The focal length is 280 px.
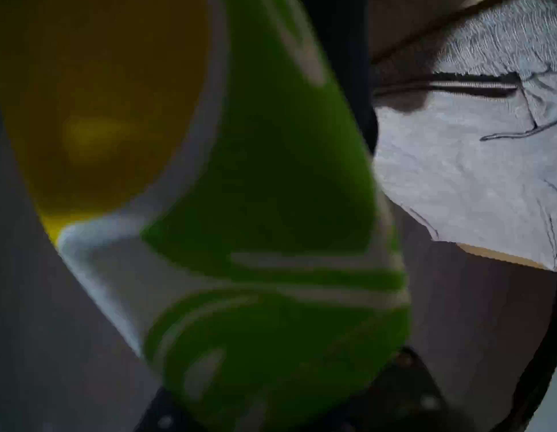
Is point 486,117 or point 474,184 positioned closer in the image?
point 486,117

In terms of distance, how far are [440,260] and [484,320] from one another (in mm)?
839

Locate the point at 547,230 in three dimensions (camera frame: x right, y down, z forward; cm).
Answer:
(33.7, 1.7, 28.6)

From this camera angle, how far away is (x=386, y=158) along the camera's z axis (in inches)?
12.40

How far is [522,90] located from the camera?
0.134 metres

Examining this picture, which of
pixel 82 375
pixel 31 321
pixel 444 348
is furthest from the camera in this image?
pixel 444 348

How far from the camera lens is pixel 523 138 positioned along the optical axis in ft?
0.562

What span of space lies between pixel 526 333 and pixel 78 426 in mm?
2380

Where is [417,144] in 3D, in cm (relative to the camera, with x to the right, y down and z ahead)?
(13.3, -6.9, 25.3)

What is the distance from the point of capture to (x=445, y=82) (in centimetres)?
16.5

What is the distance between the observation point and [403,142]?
0.262m

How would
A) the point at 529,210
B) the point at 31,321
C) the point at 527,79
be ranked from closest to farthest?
the point at 527,79
the point at 529,210
the point at 31,321

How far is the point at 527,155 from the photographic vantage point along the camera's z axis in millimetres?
187

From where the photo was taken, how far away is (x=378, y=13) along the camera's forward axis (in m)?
0.159

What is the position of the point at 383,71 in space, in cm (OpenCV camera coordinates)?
(7.7, -10.8, 19.5)

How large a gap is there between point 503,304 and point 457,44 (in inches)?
86.08

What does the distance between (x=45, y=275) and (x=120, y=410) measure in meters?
0.507

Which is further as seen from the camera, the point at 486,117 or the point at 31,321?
the point at 31,321

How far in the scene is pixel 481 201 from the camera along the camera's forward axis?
0.322m

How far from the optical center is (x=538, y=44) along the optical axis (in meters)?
0.108

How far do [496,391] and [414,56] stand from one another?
2331mm

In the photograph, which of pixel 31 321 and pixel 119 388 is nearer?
pixel 31 321

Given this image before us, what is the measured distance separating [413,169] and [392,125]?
0.096 metres
